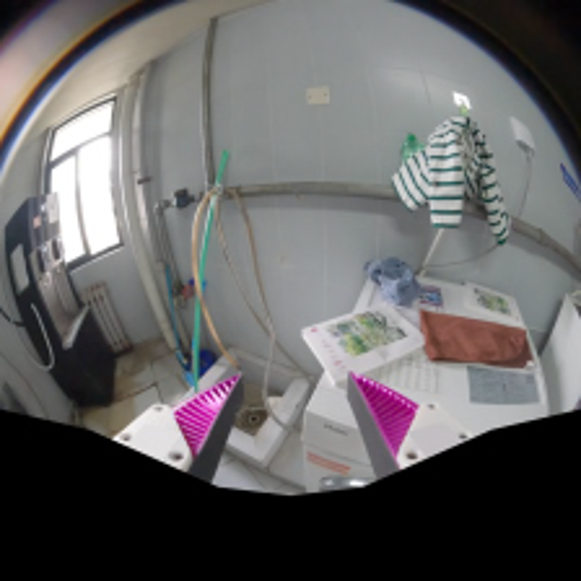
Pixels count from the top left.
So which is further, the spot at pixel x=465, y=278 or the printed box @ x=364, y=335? the spot at pixel x=465, y=278
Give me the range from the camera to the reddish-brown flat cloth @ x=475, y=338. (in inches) 14.8 inches
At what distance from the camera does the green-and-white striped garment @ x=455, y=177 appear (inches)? 14.3 inches
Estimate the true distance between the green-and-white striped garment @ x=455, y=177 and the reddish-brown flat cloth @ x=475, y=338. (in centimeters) 37.1 centimeters
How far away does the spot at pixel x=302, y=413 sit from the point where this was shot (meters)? 1.134 meters
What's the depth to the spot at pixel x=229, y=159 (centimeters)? 87.0 centimeters
